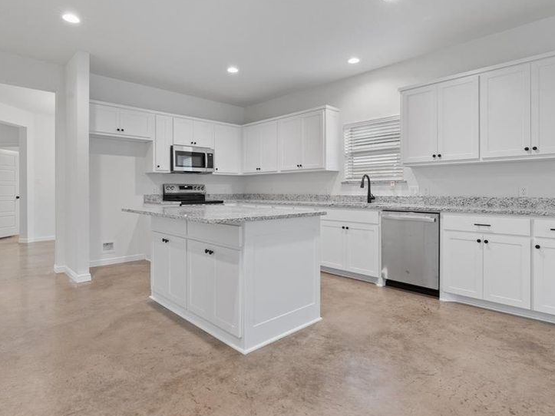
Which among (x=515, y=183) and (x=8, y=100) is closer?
(x=515, y=183)

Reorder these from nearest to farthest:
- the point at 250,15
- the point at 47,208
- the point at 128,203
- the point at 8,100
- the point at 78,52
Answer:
the point at 250,15 < the point at 78,52 < the point at 128,203 < the point at 8,100 < the point at 47,208

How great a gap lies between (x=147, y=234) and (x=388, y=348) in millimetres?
4252

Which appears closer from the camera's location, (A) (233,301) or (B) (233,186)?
(A) (233,301)

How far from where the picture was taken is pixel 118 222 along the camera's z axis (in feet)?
16.7

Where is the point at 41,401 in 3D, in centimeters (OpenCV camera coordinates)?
(-128, 105, 176)

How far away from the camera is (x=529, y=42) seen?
335 cm

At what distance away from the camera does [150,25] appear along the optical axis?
3.31m

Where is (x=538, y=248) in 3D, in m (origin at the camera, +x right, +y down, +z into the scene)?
(2.22, 0.34, 2.83)

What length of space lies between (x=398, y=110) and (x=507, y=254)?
2.23m

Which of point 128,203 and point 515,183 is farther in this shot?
point 128,203

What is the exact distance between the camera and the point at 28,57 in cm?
406

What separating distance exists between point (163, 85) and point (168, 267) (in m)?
3.51

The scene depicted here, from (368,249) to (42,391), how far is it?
3.33 metres

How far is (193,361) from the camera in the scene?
219 centimetres

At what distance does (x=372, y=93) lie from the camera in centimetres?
462

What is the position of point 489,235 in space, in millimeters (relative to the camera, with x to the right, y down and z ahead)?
(1975, 253, 3088)

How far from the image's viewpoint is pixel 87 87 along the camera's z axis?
3978mm

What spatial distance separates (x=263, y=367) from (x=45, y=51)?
4.39 m

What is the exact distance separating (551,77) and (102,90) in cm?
549

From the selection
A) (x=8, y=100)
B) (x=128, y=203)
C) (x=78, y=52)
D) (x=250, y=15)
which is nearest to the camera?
(x=250, y=15)

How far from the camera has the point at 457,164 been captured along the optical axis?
3787 mm

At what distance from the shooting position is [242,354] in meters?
2.28
